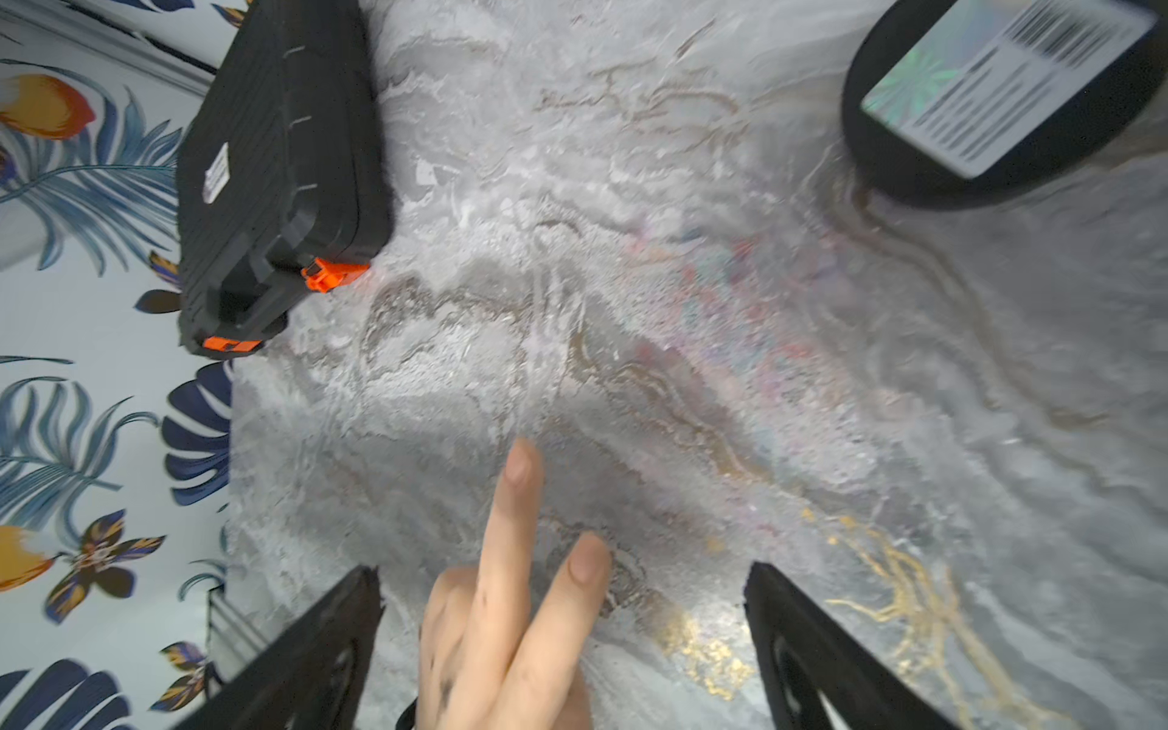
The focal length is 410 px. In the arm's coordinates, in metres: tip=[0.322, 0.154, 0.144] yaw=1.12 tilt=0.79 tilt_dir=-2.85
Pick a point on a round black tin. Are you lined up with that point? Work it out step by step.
Round black tin: at (1004, 95)
Going straight down, the gripper lands at: (720, 486)
Gap right in the image ≈ 0.105 m
Gap up in the image ≈ 0.140 m
Image right, in the arm's axes = (cos(yaw), sin(yaw)) = (cos(1.12), sin(1.12)) = (0.436, 0.900)
Image up, in the arm's axes = (-sin(yaw), cos(yaw)) = (-0.900, 0.436)
Move = gap right · image right + gap up · image up = 0.105 · (0.436, 0.900) + 0.140 · (-0.900, 0.436) = (-0.080, 0.156) m
Goal = tip + move = (0.322, 0.154) + (-0.080, 0.156) = (0.242, 0.310) m
Distance to move = √((-0.080)² + 0.156²) = 0.175 m
Lined up (within 0.02 m)? 0.175 ≥ 0.02, so no
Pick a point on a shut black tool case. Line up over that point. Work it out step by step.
Shut black tool case: at (278, 165)
Going straight down, the gripper lands at: (720, 486)
Gap right in the image ≈ -0.330 m
Gap up in the image ≈ 0.220 m
Image right, in the arm's axes = (cos(yaw), sin(yaw)) = (cos(1.12), sin(1.12)) = (0.436, 0.900)
Image up, in the arm's axes = (-sin(yaw), cos(yaw)) = (-0.900, 0.436)
Move = gap right · image right + gap up · image up = -0.330 · (0.436, 0.900) + 0.220 · (-0.900, 0.436) = (-0.342, -0.201) m
Goal = tip + move = (0.322, 0.154) + (-0.342, -0.201) = (-0.020, -0.047) m
Distance to move = √((-0.342)² + (-0.201)²) = 0.397 m
Lined up before the move (within 0.02 m)? 0.397 ≥ 0.02, so no
